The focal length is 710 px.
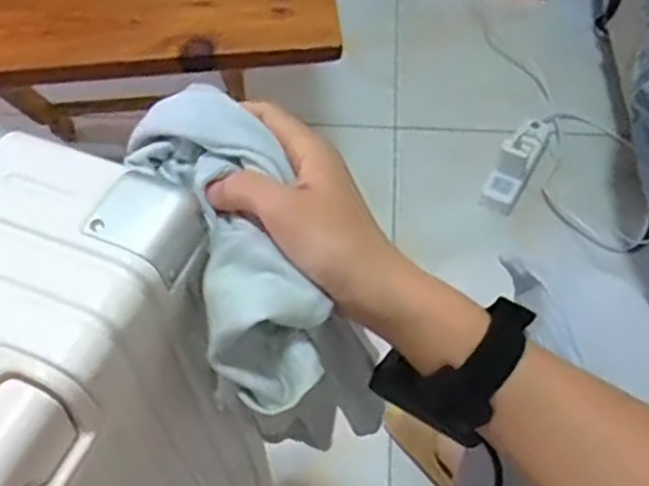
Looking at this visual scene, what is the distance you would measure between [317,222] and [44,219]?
0.131m

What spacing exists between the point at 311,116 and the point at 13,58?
0.820 m

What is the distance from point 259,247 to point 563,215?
0.907 metres

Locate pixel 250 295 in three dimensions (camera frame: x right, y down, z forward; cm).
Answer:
(-3.5, 2.5, 34.3)

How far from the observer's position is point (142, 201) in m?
0.351

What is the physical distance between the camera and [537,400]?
0.343 meters

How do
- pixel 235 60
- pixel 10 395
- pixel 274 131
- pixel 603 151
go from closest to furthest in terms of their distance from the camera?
pixel 10 395 → pixel 274 131 → pixel 235 60 → pixel 603 151

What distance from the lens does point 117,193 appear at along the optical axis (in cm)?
35.5

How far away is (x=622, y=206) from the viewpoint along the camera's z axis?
123.3 cm

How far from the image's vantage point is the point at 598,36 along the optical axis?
148.7 centimetres

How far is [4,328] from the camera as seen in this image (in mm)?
311

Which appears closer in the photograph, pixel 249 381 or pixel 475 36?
pixel 249 381

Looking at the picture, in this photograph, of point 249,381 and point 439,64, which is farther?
point 439,64

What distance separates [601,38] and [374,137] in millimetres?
591

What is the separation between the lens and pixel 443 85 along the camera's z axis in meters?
1.517

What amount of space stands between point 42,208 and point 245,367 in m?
0.126

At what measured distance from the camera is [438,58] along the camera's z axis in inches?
59.55

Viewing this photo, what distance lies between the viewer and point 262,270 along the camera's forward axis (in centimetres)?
35.0

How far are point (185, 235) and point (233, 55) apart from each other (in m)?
0.275

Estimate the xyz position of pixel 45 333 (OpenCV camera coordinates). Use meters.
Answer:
(-0.119, 0.039, 0.310)

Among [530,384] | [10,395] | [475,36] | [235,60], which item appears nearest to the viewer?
[10,395]

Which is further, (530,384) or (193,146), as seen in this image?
(193,146)

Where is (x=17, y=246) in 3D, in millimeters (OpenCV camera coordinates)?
(-143, 2, 339)
